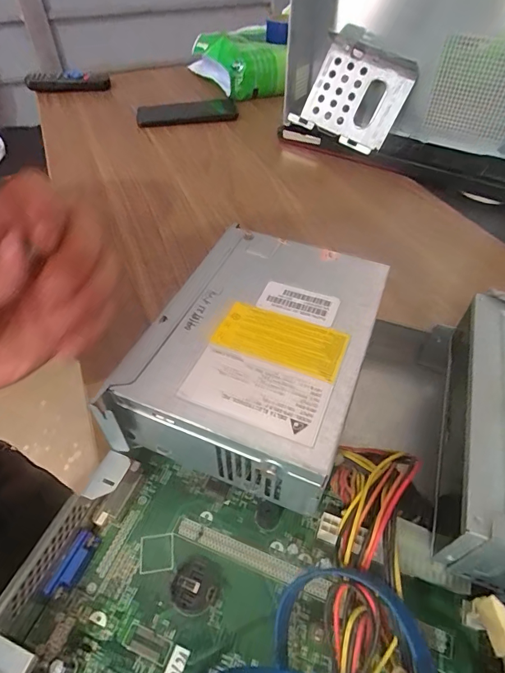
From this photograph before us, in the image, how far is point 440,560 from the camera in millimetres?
175

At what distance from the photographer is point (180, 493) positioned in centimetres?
23.0

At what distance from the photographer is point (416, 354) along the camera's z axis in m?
0.303

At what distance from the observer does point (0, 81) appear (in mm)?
1110

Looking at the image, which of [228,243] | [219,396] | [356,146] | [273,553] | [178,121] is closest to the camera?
[219,396]

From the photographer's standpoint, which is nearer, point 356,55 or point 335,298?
point 335,298

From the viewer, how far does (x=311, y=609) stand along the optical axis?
193 mm

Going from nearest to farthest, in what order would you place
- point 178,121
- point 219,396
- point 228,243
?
point 219,396, point 228,243, point 178,121

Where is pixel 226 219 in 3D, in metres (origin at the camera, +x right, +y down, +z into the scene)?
(-0.029, -0.132, 0.443)

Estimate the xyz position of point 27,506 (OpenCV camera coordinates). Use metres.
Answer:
(-0.200, 0.151, 0.352)

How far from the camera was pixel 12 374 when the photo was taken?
215 millimetres

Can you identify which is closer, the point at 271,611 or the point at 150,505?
the point at 271,611

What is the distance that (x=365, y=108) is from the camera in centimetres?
59.9

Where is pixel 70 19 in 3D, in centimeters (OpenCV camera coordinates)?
(-49.2, -86.0, 107.3)

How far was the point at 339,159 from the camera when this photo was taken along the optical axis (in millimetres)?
555

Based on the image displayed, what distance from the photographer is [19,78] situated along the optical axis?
1.123 metres

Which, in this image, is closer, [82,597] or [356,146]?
[82,597]

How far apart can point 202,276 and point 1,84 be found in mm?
1293

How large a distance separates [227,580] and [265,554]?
0.023m

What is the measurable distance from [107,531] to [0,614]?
5.8 centimetres

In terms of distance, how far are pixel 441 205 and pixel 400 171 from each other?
0.348ft

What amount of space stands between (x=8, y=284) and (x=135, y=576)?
0.508ft

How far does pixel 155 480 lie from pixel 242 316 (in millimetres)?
111
